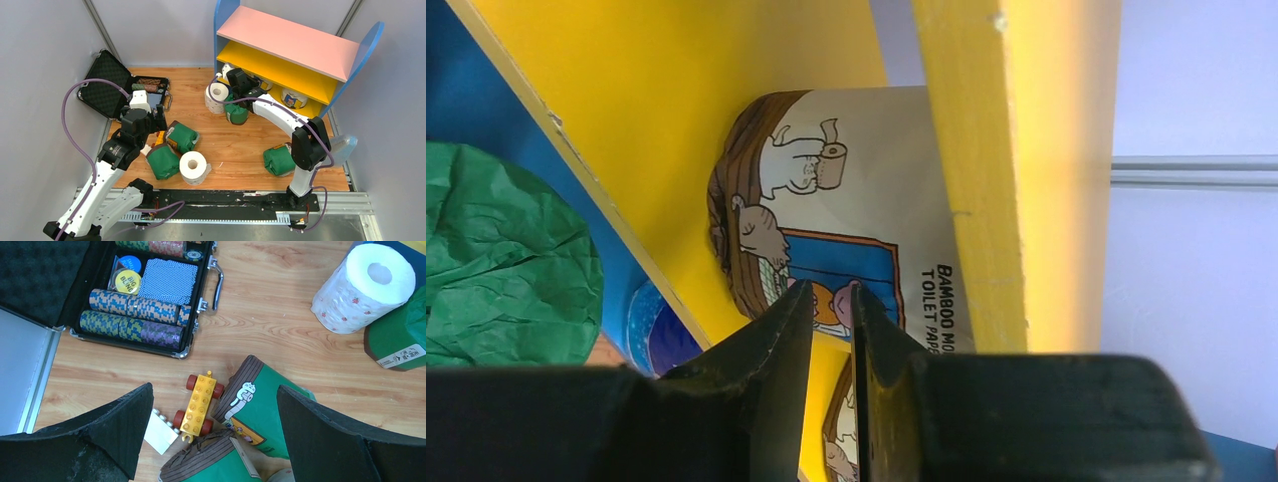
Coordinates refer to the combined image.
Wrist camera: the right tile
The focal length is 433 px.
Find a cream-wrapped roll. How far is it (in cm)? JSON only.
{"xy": [846, 202], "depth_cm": 14.2}
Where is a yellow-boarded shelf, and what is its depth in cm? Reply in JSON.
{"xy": [1018, 150], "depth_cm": 6.4}
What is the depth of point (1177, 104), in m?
0.433
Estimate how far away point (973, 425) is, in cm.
3.0
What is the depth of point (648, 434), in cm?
4.1
